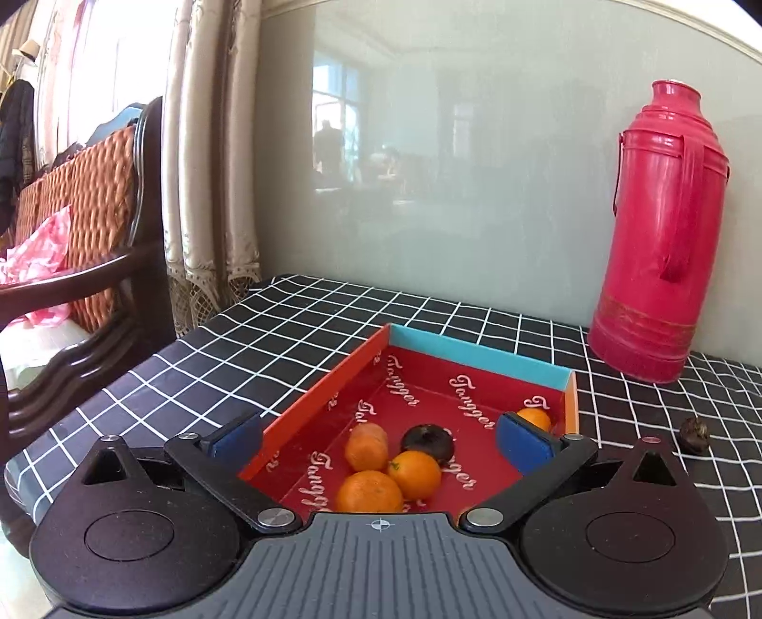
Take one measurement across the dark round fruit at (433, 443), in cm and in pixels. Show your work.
True span ≈ 3.6 cm
Endpoints: (404, 432), (454, 451)
Span in pixels = √((454 − 404)² + (451 − 432)²) = 53 px
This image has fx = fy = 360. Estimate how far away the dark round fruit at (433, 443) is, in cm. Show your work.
Distance = focal length × true span ÷ span in pixels = 360 × 3.6 ÷ 53 = 24.5 cm
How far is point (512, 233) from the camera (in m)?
0.468
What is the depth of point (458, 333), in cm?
42.0
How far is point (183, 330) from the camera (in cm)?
57.6
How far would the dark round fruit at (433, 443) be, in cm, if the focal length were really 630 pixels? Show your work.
Distance = focal length × true span ÷ span in pixels = 630 × 3.6 ÷ 53 = 42.8 cm
